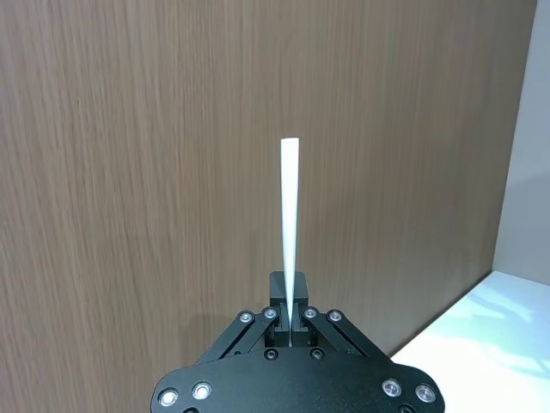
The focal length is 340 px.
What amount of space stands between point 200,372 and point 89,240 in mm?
122

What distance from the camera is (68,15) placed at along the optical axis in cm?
16.2

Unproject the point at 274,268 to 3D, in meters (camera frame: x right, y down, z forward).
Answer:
(0.000, 0.051, 0.292)

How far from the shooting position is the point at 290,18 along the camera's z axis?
0.825ft

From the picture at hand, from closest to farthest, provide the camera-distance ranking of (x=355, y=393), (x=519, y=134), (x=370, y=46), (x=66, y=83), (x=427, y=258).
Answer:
(x=355, y=393) → (x=66, y=83) → (x=370, y=46) → (x=427, y=258) → (x=519, y=134)

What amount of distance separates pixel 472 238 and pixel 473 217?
0.044m

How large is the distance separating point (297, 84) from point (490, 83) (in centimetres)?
45.8

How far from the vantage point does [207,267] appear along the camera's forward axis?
0.805ft

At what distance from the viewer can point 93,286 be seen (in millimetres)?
195

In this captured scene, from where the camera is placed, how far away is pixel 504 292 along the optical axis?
26.76 inches

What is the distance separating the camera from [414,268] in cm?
48.7

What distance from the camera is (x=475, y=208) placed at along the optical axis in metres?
0.623

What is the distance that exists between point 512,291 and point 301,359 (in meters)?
0.762

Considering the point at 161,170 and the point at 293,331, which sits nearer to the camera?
the point at 293,331

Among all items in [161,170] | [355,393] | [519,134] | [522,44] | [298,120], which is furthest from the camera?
[519,134]

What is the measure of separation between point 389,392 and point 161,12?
21.2 centimetres

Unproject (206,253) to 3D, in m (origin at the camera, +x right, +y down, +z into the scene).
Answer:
(-0.048, 0.032, 0.242)

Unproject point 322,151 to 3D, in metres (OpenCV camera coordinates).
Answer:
(0.044, -0.051, 0.304)

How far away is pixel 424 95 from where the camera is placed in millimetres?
411

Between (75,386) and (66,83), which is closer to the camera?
(66,83)

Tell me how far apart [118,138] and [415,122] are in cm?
34.6

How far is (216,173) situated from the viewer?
0.235 m

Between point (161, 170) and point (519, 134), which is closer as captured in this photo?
point (161, 170)
